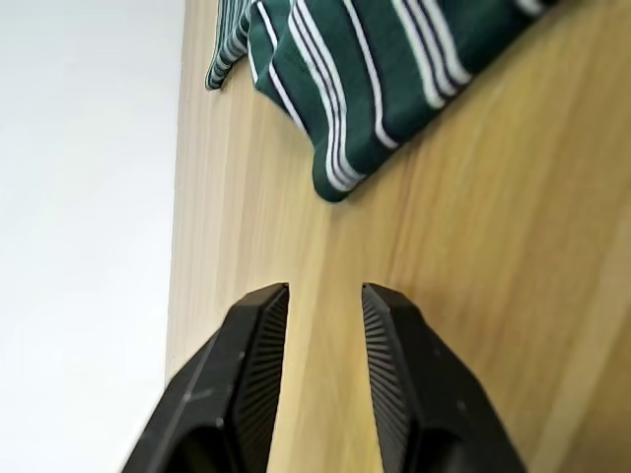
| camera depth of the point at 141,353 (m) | 0.699 |
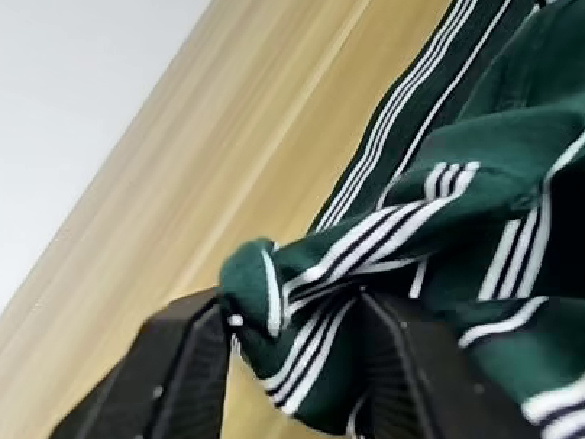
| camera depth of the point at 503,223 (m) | 0.086 |
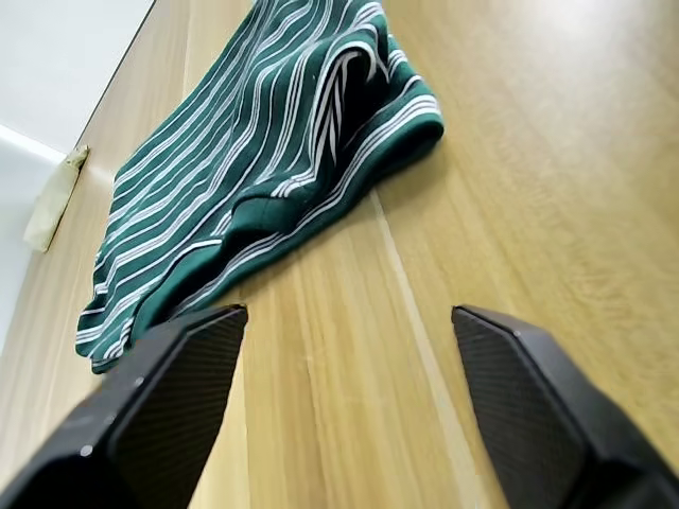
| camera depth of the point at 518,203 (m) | 0.110 |
